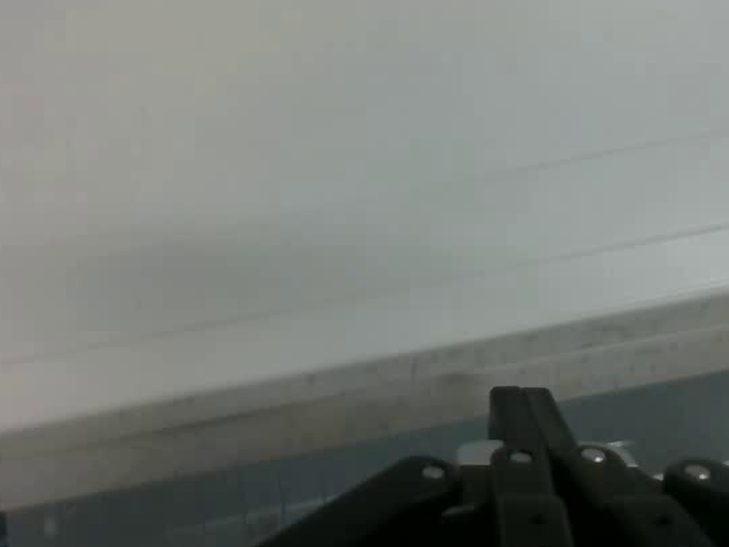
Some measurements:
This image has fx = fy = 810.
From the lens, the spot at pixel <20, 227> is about 269 mm away.
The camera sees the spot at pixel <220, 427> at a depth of 244 mm.
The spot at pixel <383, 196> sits 263 mm from the camera.
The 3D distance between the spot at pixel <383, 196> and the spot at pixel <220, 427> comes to 88 mm.
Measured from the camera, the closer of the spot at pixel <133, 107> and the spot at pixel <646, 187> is the spot at pixel <646, 187>.
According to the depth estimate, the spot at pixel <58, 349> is 242 mm from the camera.
